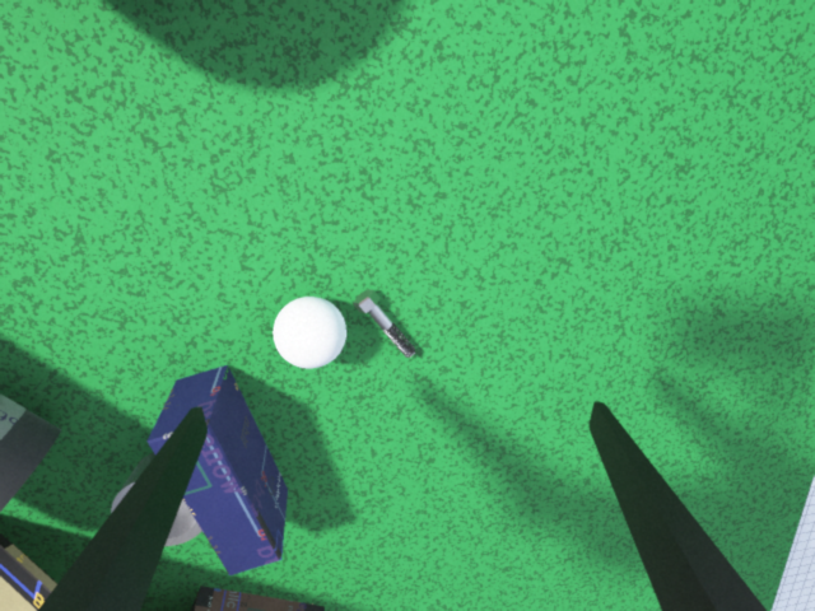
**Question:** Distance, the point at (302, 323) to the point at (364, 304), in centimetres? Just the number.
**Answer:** 2.9

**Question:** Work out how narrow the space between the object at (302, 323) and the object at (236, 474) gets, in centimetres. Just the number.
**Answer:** 2.8

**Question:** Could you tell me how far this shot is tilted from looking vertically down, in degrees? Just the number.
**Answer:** 26

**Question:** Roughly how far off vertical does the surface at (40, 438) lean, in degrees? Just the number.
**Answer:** 9

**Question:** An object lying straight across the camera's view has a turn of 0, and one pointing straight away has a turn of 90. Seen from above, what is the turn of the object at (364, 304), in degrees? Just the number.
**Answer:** 55

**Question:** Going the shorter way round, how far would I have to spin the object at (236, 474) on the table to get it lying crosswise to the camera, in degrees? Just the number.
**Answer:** 76

